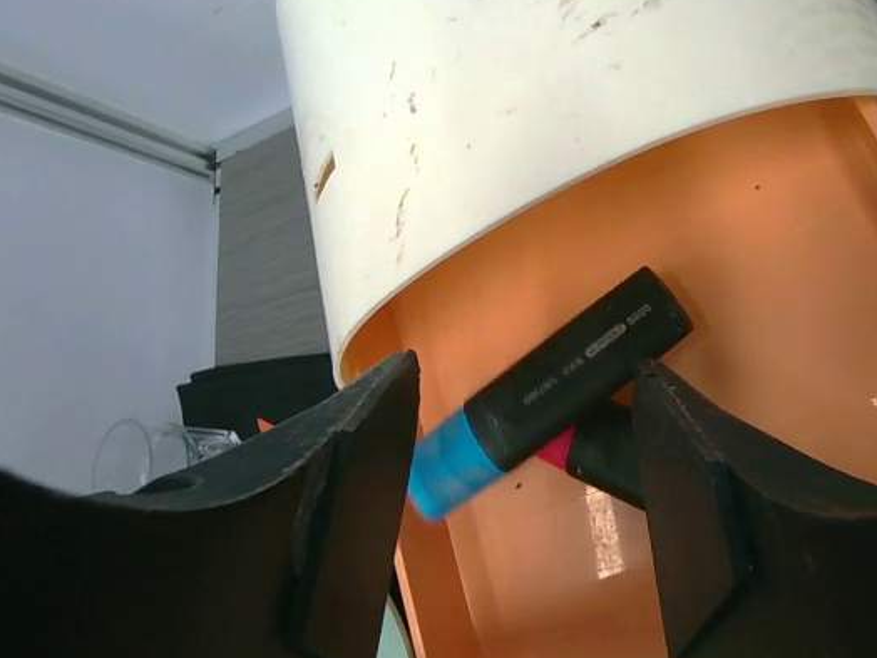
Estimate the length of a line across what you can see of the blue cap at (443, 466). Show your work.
True size ≈ 2.1 cm
Edge pixels: (425, 439), (466, 498)
Apparent size = sqrt((466 - 425)^2 + (498 - 439)^2) = 72 px
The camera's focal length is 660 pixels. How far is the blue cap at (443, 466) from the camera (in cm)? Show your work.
Depth = focal length * true size / apparent size = 660 * 2.1 / 72 = 19.2 cm
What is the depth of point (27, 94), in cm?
56.9
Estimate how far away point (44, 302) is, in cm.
56.5
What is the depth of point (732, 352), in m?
0.20
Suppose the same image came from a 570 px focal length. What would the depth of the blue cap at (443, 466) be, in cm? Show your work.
Depth = focal length * true size / apparent size = 570 * 2.1 / 72 = 16.6 cm
